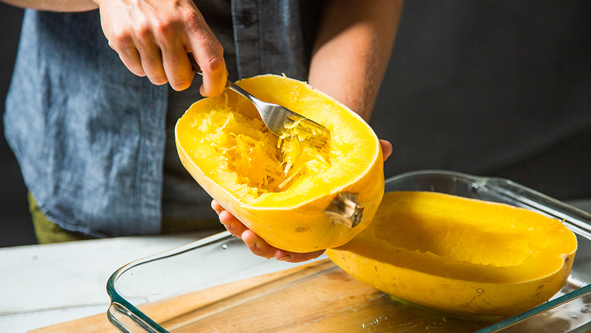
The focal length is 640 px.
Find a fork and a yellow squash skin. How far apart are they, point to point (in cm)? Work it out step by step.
Fork: pixel (279, 115), depth: about 52.6 cm
Yellow squash skin: pixel (461, 254), depth: about 59.9 cm
Difference across the image: about 20.9 cm
Depth difference = 59.9 - 52.6 = 7.3 cm
Distance = sqrt(difference across the image^2 + depth difference^2) = sqrt(20.9^2 + 7.3^2) = 22.1 cm
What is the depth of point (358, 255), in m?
0.552
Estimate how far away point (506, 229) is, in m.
0.604
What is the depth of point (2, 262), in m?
0.684
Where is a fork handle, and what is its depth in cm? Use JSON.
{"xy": [227, 84], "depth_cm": 53.0}
